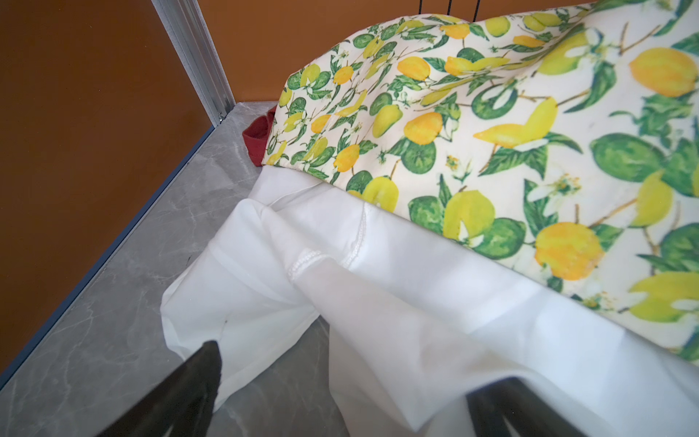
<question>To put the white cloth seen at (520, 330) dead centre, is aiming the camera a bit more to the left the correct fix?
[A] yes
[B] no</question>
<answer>B</answer>
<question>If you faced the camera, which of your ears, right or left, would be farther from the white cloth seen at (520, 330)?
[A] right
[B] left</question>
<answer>A</answer>
